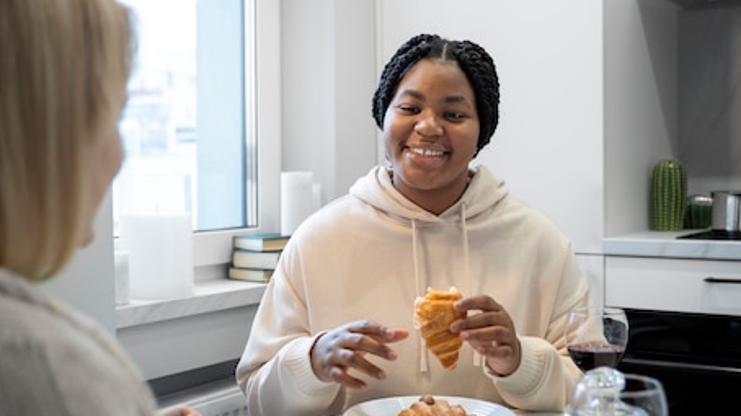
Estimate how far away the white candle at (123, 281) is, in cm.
239.8
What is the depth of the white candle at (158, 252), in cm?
253.7
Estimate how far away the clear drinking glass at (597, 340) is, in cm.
148.8
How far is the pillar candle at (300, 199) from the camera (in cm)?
295.1
